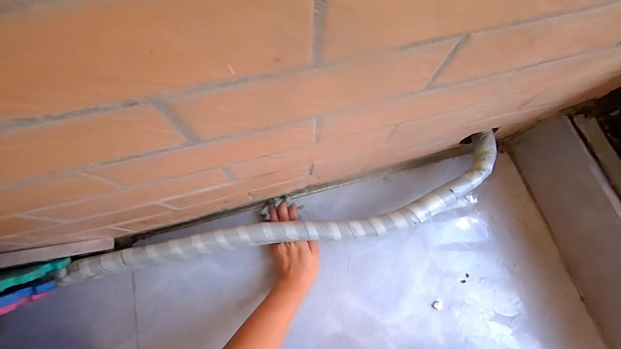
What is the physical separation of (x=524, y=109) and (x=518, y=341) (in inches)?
15.69

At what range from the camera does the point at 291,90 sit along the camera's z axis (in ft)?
0.595

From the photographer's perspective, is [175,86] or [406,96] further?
[406,96]

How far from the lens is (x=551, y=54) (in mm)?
236

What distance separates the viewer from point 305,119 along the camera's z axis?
0.758 ft

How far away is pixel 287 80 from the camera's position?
0.170 metres

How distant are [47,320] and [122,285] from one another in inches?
4.68

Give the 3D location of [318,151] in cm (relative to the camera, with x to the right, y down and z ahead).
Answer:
(0.9, -2.9, 32.3)

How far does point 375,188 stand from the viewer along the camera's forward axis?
1.702 ft

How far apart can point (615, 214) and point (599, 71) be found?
22.8 cm

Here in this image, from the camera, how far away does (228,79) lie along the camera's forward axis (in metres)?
0.157

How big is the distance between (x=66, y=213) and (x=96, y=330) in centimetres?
27.8

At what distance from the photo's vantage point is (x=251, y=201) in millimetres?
472

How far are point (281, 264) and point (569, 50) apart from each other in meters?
0.438

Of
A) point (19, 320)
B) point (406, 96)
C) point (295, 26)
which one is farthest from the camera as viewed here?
point (19, 320)

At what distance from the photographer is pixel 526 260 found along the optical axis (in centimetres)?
49.0

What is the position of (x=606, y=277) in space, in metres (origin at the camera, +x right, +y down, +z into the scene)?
(0.481, 0.167, 0.423)

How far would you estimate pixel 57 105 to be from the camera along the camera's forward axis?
0.469 ft

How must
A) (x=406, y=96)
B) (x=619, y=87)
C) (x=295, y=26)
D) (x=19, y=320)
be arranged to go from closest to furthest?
(x=295, y=26) → (x=406, y=96) → (x=619, y=87) → (x=19, y=320)

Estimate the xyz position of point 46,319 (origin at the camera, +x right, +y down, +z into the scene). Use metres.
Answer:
(-0.438, 0.241, 0.433)

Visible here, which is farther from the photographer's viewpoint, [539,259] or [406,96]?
[539,259]

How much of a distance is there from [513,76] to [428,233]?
310mm

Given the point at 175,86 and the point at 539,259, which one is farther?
the point at 539,259
